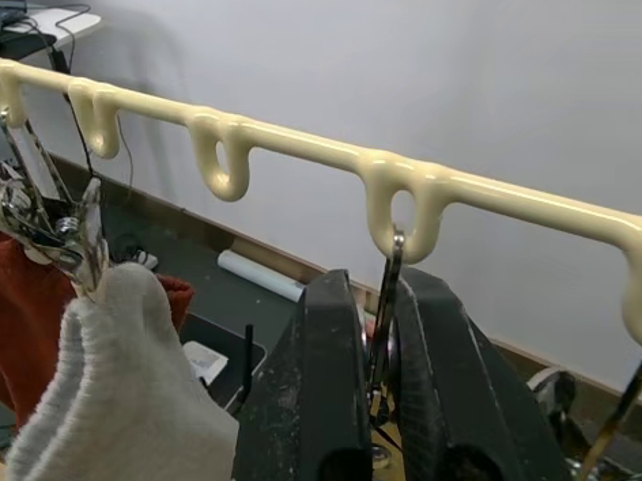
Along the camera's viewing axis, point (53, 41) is 0.931 metres out.
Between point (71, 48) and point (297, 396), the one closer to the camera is point (297, 396).
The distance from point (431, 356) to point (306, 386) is 0.017 metres.
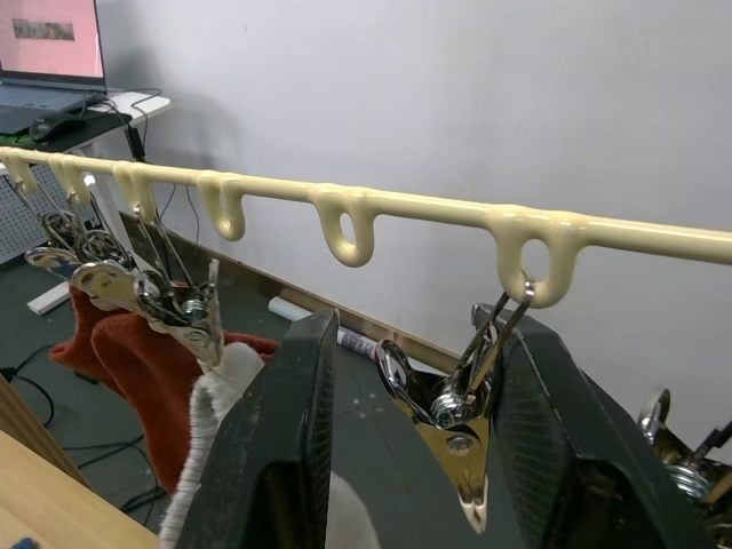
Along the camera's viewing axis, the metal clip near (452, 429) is 0.092 metres out.
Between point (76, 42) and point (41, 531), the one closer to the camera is point (41, 531).
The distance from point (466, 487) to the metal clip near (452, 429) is 0.027 metres.
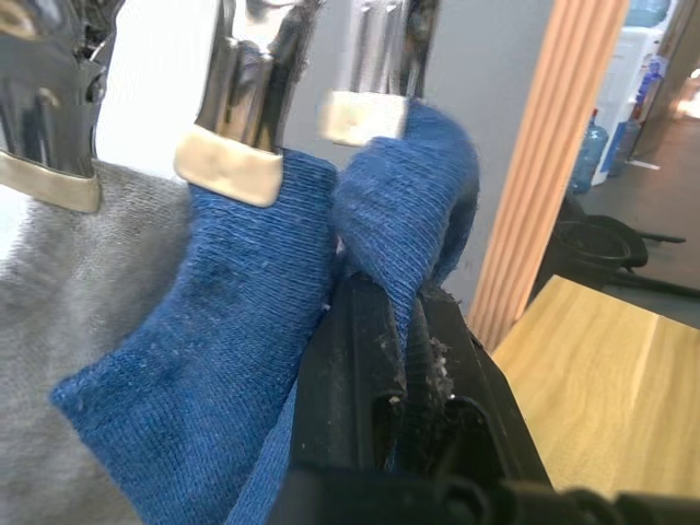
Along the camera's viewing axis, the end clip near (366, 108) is 0.095 metres out.
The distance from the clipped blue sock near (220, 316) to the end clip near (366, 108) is 0.055 metres.
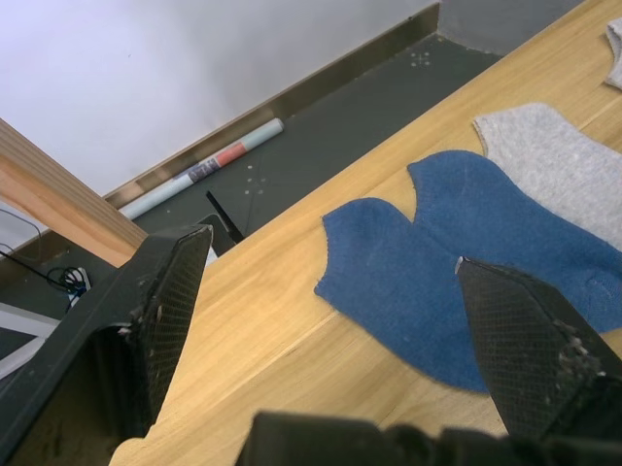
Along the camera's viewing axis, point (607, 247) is 0.248 metres out.
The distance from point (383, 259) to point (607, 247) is 0.149 metres.
